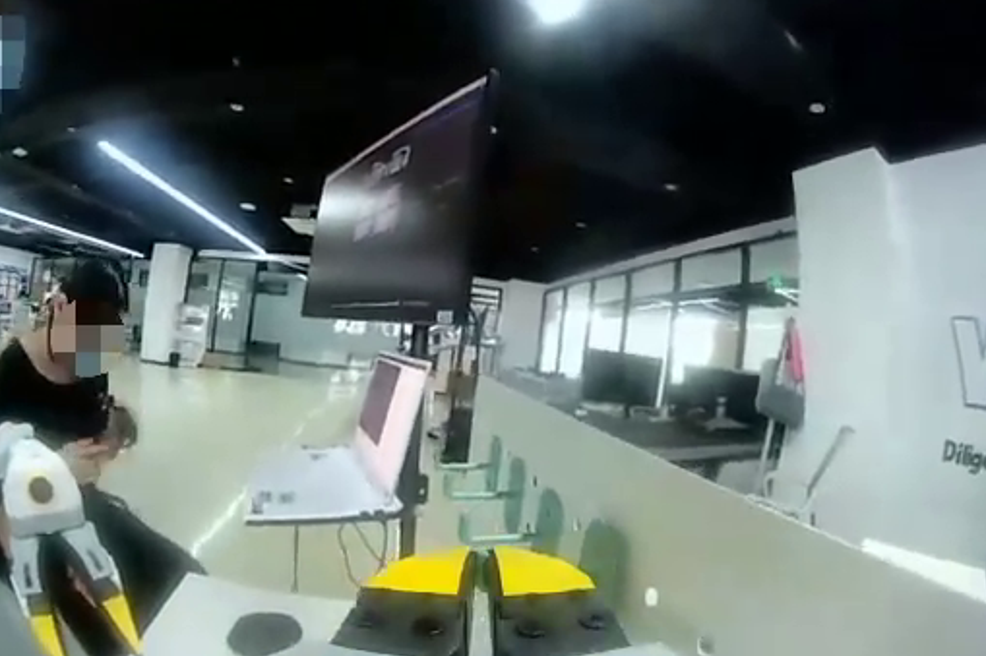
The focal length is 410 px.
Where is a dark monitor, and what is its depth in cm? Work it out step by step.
Location: (615, 378)
Opposite edges: (616, 403), (624, 355)
Size in the image = √((624 - 616)² + (403 - 355)²) = 49 px
True size ≈ 33.4 cm
Distance = focal length × true size / size in the image = 410 × 33.4 / 49 = 279.5 cm
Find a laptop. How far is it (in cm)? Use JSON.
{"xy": [347, 480], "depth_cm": 72.0}
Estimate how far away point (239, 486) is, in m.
2.583
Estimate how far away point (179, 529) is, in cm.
183.0
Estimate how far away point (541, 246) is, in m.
4.666
